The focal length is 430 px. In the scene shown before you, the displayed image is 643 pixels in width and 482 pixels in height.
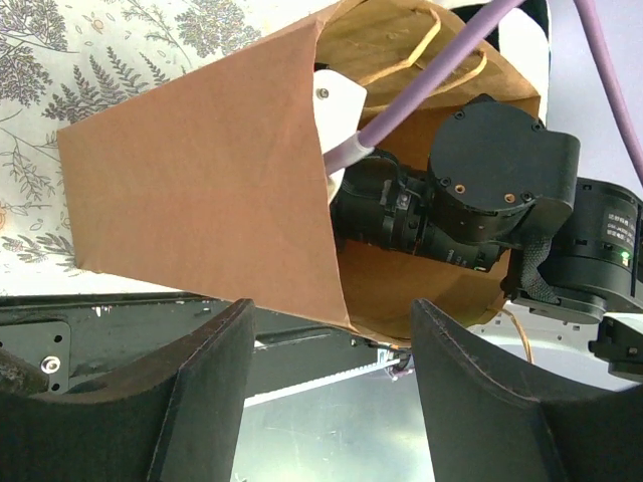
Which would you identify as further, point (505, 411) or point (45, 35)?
point (45, 35)

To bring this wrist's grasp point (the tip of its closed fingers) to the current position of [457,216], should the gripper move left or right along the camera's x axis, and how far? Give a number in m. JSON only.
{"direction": "right", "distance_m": 0.062}

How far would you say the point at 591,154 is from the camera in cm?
80.4

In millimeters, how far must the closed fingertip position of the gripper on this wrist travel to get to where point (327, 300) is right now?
16

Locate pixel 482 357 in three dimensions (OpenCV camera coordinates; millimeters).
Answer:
(33, 24, 86)

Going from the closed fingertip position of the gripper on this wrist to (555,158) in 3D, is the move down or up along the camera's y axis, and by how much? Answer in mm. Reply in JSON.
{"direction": "up", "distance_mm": 57}

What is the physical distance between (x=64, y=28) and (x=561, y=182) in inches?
16.04

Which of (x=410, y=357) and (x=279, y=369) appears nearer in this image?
(x=279, y=369)

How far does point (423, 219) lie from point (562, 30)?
83.1 cm

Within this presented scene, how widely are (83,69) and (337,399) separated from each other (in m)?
0.510

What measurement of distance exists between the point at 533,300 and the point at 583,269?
0.033 meters

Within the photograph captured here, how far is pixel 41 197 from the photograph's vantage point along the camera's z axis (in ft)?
1.200

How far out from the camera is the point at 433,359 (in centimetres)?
10.8

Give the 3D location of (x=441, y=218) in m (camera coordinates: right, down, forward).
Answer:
(0.063, -0.012, 0.223)

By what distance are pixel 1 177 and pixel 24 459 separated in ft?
1.245

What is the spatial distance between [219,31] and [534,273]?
42.0 cm

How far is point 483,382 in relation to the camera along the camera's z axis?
7.3 cm

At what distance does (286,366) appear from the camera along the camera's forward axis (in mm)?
560

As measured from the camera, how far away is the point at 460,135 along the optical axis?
199 mm

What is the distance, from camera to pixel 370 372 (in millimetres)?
689

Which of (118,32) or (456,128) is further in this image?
(118,32)

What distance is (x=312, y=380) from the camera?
1.950 feet

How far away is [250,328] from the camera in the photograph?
13.7 cm

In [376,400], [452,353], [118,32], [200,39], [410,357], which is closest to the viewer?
[452,353]

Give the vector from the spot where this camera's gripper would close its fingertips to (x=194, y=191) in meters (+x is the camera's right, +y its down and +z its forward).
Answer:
(-0.068, -0.045, 0.070)

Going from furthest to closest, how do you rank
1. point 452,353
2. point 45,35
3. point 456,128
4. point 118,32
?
point 118,32 > point 45,35 > point 456,128 > point 452,353

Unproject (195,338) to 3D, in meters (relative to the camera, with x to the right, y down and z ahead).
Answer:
(-0.030, 0.023, 0.103)
